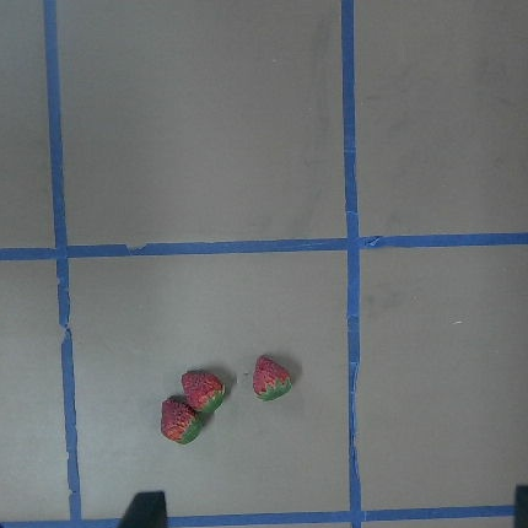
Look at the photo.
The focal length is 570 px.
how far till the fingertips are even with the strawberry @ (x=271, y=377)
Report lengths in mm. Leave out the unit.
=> 298
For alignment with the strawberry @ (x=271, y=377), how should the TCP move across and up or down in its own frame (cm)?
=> left: 3.3, down: 3.9
